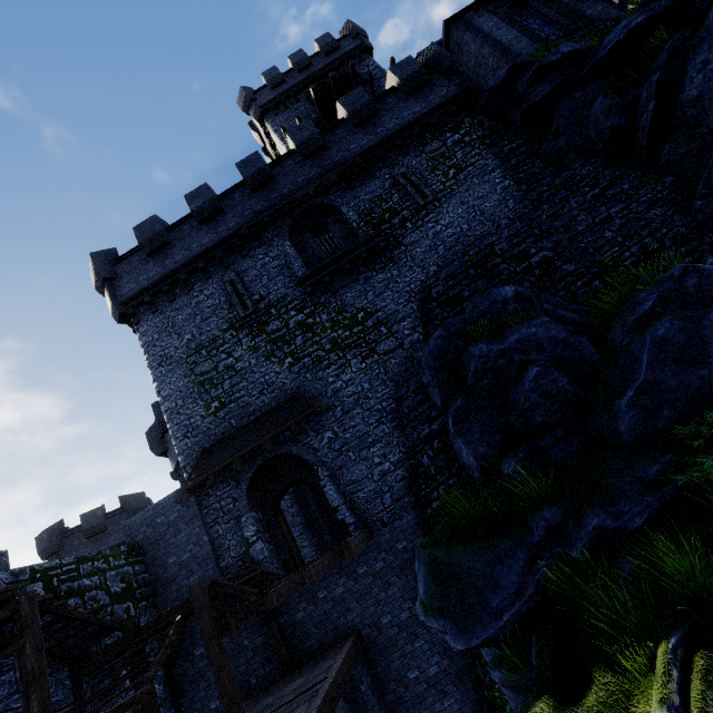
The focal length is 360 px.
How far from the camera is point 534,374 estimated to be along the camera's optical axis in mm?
8398

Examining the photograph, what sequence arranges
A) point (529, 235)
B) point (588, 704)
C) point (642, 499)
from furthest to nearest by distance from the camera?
point (529, 235) → point (642, 499) → point (588, 704)

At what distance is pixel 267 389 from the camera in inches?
566

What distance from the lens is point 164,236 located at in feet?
56.7

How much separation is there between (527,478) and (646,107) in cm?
1474

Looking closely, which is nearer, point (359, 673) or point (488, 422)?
point (488, 422)

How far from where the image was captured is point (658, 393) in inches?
272

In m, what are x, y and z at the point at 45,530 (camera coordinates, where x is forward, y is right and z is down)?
(25.42, -22.20, 12.43)

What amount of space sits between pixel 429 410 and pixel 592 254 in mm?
8162

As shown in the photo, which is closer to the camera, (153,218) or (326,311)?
(326,311)

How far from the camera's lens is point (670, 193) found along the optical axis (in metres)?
12.8

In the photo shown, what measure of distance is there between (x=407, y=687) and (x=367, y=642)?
1537 mm

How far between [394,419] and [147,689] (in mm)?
9150

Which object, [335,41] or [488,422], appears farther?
[335,41]

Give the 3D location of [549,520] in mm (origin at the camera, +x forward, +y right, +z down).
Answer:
(6590, 3573, 3038)

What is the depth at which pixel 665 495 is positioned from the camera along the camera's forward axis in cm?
608

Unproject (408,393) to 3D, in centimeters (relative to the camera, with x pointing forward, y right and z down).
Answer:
(1280, 186, 134)

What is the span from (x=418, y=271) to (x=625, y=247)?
7.23 m

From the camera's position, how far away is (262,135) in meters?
30.1

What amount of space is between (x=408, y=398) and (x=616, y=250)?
900cm

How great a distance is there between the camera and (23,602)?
24.6 feet

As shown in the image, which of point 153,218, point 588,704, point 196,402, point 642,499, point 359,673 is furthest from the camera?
point 153,218

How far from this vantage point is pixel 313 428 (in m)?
13.5
